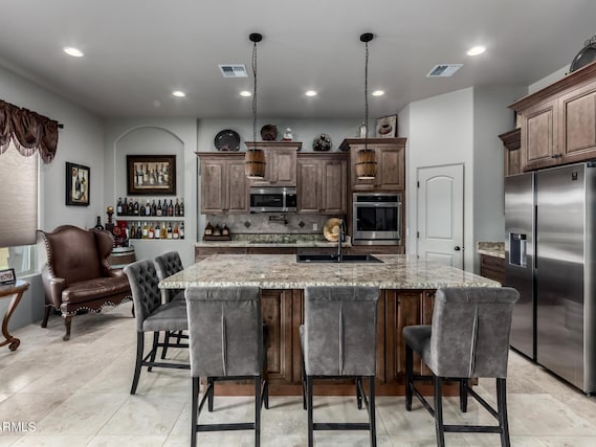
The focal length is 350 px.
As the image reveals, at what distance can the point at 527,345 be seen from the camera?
314 centimetres

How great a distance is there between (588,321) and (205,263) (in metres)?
2.97

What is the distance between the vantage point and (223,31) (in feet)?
9.95

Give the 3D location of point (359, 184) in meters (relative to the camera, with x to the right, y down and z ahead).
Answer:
(0.91, -0.57, 5.11)

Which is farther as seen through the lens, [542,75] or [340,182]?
[340,182]

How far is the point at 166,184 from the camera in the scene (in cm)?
571

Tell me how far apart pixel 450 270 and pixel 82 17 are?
3.56m

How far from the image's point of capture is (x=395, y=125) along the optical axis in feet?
17.8

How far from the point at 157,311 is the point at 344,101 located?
3684 millimetres

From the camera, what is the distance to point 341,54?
346 cm

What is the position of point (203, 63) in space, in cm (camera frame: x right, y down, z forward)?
(-99, -169, 365)

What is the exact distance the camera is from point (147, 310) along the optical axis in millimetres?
2545

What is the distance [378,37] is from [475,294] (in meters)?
2.44

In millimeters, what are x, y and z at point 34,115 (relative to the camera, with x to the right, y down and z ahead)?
(-3063, -1252, 4012)

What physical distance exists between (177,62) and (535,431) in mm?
4273

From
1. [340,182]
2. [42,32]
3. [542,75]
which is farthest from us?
[340,182]

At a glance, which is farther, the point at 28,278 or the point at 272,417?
the point at 28,278

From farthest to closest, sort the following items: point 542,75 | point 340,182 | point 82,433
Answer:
point 340,182
point 542,75
point 82,433

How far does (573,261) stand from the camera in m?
2.58

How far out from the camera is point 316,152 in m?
5.42

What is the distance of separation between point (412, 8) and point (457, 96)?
2136 millimetres

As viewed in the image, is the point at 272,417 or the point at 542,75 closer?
the point at 272,417

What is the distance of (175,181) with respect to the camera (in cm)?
570
